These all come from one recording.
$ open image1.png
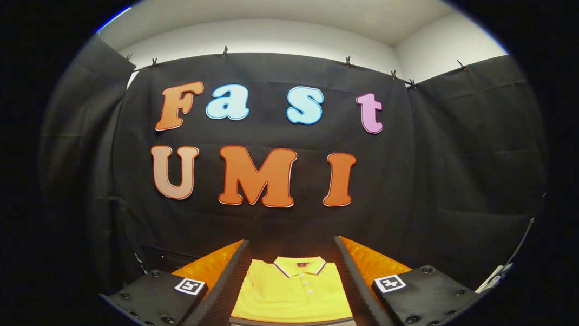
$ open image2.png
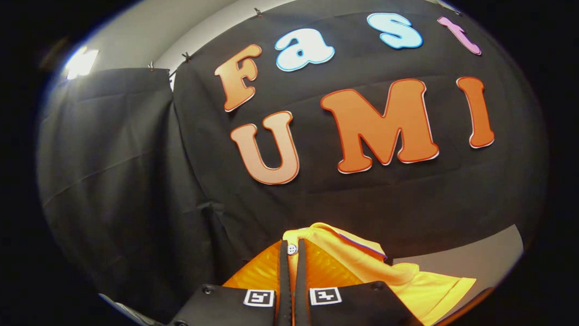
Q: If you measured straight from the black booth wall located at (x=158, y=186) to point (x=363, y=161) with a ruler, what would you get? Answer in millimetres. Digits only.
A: 951
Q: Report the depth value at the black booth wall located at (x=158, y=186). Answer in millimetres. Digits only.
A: 694
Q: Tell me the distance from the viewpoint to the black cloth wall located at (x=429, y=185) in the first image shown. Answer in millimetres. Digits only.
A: 827
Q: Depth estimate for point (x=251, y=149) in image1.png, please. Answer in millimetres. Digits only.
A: 843
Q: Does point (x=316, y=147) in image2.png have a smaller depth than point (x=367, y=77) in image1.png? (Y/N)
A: Y
